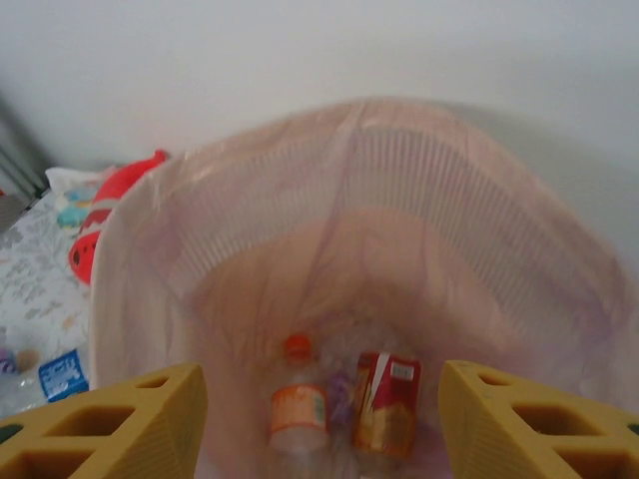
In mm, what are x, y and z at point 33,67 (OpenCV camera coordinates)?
(-419, -250, 569)

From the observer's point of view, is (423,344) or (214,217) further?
(423,344)

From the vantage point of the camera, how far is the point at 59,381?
1.419ft

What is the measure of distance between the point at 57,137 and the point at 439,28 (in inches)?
27.59

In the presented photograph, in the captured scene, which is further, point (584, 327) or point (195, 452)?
point (584, 327)

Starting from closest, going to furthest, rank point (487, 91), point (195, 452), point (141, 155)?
point (195, 452), point (487, 91), point (141, 155)

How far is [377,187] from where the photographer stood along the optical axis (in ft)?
1.076

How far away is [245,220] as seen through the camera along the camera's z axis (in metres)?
0.313

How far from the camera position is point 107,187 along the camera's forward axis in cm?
56.9

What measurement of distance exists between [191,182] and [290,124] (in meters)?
0.080

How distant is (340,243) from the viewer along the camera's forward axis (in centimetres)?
37.3

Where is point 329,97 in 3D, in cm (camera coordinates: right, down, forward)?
(1.0, -14.6, 40.4)

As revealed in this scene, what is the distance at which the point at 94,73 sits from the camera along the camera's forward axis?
524 millimetres

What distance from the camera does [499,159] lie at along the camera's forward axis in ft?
0.816

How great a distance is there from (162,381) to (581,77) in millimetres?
353

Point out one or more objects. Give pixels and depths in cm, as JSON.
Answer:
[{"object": "orange-labelled bottle", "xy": [298, 404], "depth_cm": 37.0}, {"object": "bin", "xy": [479, 239], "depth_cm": 28.4}]

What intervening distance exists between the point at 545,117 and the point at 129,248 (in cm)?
33.9

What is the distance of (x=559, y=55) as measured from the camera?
0.292 m
